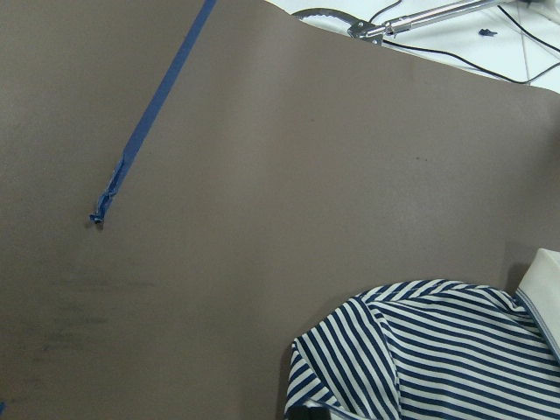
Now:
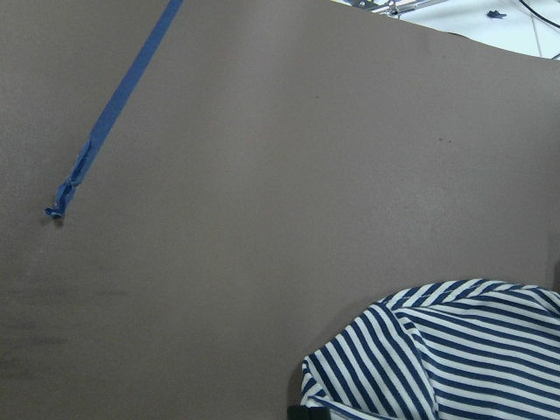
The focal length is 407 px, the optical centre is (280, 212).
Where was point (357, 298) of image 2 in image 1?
[339, 293]
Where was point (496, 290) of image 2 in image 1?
[454, 288]
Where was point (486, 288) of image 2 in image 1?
[446, 287]
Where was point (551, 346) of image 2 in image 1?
[496, 336]
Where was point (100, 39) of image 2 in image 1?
[129, 68]
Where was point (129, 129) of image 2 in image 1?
[154, 149]
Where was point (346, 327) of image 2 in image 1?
[328, 316]
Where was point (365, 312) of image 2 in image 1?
[343, 304]
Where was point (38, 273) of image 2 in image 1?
[84, 267]
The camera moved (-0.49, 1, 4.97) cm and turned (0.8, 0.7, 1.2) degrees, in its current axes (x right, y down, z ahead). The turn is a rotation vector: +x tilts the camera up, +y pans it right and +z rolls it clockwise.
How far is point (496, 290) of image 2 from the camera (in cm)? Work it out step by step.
Same point in image 1: (454, 288)
Lens distortion: small
With the camera's turn undone = (454, 288) rotated by (-0.8, -0.7, -1.2) degrees = (450, 290)
Parallax in x = 450 - 496 = -46 px
Pixels from centre = 450 - 280 = 170 px
Depth = (focal length * move right - pixels from centre * move ahead) / parallax = (407 * (-0.49) - 170 * 4.97) / (-46) = (-199.43 - 844.9) / (-46) = -1044.33 / (-46) = 22.7 cm
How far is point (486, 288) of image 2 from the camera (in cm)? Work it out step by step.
Same point in image 1: (446, 287)
Lens distortion: small
With the camera's turn undone = (446, 287) rotated by (-0.8, -0.7, -1.2) degrees = (442, 289)
Parallax in x = 442 - 486 = -44 px
Pixels from centre = 442 - 280 = 162 px
Depth = (focal length * move right - pixels from centre * move ahead) / parallax = (407 * (-0.49) - 162 * 4.97) / (-44) = (-199.43 - 805.14) / (-44) = -1004.57 / (-44) = 22.8 cm
